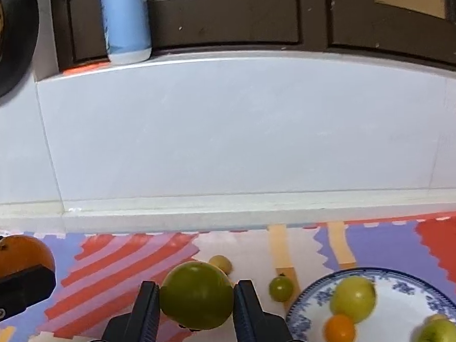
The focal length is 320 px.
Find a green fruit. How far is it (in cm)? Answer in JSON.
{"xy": [195, 292], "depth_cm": 11.0}
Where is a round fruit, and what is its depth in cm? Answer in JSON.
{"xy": [11, 255], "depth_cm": 13.8}
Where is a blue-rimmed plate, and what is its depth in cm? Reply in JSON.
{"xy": [405, 299], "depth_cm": 29.2}
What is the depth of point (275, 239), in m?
0.42
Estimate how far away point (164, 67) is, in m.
0.36
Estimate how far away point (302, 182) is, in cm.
41.9
